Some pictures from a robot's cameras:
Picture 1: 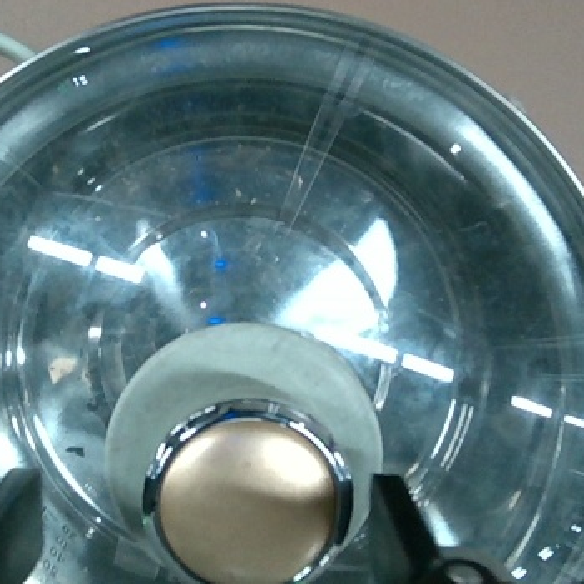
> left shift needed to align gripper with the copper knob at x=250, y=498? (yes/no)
no
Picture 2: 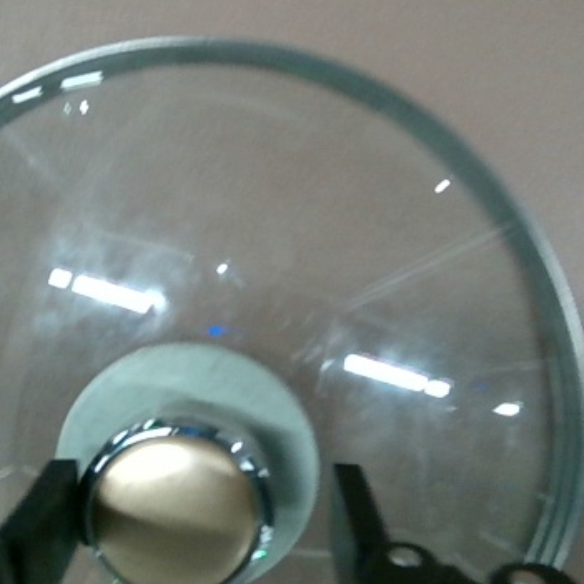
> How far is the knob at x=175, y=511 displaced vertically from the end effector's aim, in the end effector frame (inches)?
up: 0.4
